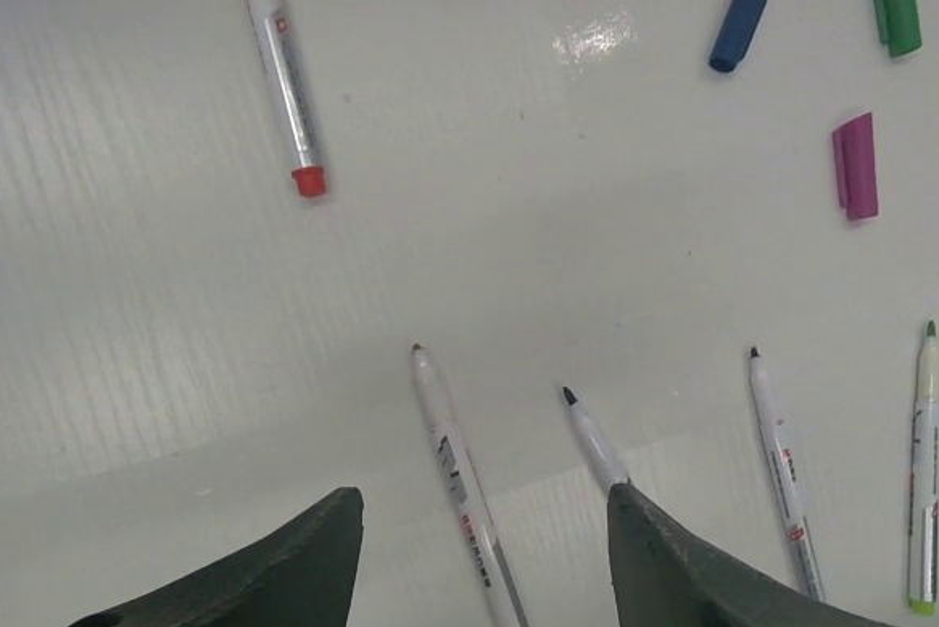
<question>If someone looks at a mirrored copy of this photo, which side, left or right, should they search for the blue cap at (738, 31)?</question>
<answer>left</answer>
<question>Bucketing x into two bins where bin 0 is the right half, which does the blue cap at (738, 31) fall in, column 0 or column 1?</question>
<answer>column 0</answer>
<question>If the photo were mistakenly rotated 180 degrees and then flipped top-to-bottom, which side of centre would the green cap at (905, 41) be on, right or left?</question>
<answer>left</answer>
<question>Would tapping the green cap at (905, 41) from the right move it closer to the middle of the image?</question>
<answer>yes</answer>
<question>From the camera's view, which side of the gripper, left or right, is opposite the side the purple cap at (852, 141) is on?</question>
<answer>left</answer>
